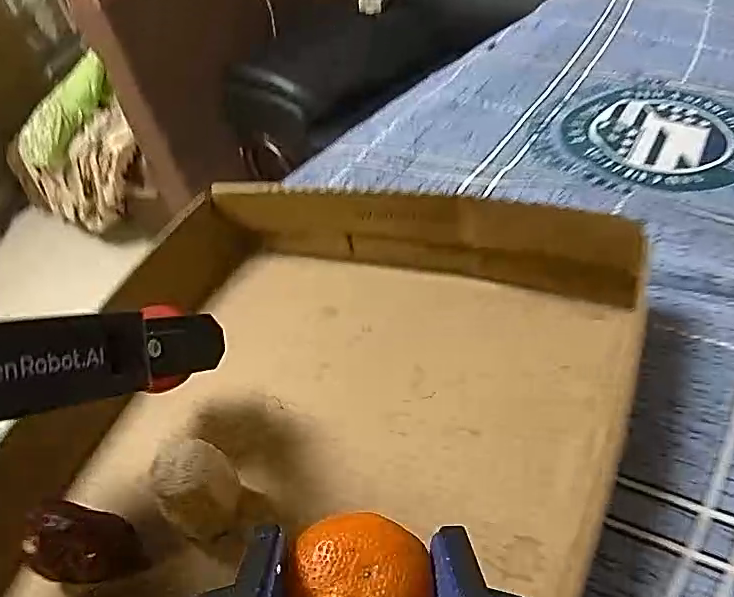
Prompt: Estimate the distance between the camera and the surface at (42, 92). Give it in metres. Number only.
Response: 2.93

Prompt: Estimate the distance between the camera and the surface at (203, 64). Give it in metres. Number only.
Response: 1.39

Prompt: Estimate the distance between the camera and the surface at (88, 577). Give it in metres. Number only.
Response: 0.18

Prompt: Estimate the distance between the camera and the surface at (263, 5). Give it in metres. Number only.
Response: 1.43

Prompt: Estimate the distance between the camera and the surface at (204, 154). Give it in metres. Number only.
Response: 1.51

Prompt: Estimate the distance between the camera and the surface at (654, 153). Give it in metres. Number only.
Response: 0.30

